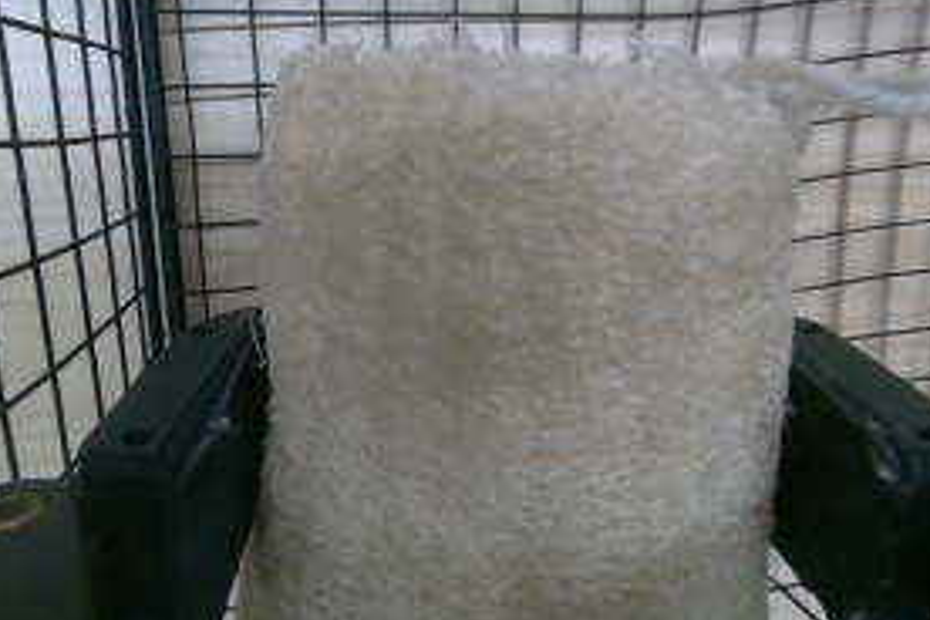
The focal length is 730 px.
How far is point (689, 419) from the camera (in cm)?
7.4
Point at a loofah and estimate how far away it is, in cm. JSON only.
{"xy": [530, 207], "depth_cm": 6.8}
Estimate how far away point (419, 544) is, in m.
0.07
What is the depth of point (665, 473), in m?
0.07
